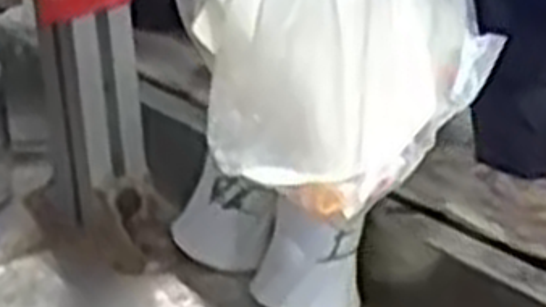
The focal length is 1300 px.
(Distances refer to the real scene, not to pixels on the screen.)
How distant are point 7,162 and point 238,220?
0.204 m

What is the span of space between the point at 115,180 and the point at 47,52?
8.5cm

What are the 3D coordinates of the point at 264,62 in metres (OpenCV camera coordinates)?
(-0.003, -0.032, 0.454)

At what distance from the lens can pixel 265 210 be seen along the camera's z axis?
738 mm

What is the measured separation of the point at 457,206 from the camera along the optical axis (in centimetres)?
74.0

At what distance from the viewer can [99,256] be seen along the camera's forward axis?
0.768m

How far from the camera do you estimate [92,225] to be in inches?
30.19

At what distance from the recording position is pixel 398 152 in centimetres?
54.0

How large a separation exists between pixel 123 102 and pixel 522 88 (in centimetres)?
23.6

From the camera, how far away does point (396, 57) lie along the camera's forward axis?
0.521m

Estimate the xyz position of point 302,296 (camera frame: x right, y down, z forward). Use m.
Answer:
(0.016, 0.077, 0.702)

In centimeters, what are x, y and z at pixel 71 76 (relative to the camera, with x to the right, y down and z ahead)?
(-11.4, -4.4, 73.4)

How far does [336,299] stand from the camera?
71.0 cm

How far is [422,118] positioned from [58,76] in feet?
0.855

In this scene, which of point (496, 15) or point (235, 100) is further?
point (496, 15)

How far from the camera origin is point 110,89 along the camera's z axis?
2.449 feet

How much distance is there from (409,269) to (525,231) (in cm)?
7.0

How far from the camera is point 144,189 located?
2.542 ft

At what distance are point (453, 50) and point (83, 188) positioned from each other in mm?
266

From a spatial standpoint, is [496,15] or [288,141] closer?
[288,141]
